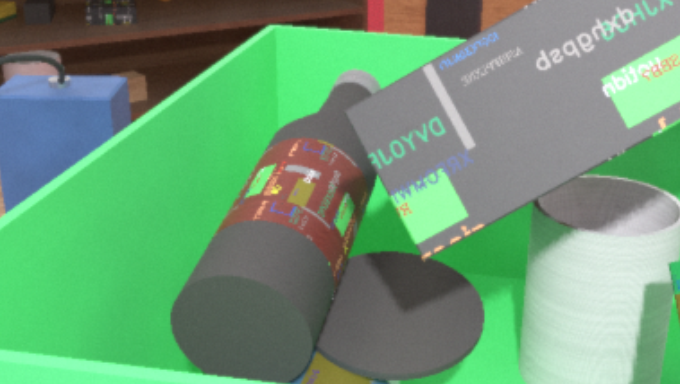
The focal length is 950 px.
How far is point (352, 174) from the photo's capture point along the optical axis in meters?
0.469

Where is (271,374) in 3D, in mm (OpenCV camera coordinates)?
(-28, 77, 405)

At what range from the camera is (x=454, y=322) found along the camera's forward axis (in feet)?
1.475

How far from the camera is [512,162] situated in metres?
0.307

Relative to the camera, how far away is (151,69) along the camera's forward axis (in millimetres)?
1845

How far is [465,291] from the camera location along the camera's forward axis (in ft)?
1.535

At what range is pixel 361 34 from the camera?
2.043 feet

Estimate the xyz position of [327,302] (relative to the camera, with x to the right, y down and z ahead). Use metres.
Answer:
(-0.005, 0.048, 0.413)

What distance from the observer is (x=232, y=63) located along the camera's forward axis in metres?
0.563

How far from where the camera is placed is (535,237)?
513 millimetres

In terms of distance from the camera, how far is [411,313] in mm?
454

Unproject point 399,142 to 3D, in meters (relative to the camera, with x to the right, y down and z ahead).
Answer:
(0.020, -0.016, 0.316)
